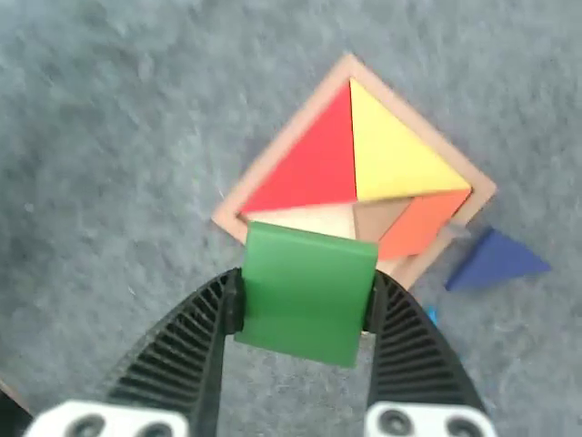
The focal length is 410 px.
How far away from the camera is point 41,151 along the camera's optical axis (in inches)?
9.31

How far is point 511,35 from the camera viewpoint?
24.8 cm

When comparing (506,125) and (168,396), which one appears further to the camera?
(506,125)

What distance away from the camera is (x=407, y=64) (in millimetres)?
245

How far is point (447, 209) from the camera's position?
25.6 cm

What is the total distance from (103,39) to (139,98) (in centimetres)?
3.6

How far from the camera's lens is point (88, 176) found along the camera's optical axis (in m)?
0.240

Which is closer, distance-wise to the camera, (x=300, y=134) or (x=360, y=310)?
(x=360, y=310)

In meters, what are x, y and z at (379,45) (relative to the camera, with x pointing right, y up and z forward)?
(0.047, 0.102, 0.242)

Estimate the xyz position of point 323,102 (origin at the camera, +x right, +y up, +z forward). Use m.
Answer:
(0.014, 0.068, 0.240)

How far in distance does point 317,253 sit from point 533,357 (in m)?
0.240

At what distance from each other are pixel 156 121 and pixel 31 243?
105 mm

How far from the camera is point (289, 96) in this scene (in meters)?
0.242

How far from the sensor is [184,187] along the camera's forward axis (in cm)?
24.5

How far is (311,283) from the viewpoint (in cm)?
12.5

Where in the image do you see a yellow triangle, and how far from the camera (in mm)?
[392, 149], 247 mm

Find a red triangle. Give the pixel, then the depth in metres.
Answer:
(309,168), 0.246 metres

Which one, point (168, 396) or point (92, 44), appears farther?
point (92, 44)

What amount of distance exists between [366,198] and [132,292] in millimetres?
156

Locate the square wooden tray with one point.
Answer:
(227,216)

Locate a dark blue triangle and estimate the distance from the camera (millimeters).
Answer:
(495, 260), 266 millimeters
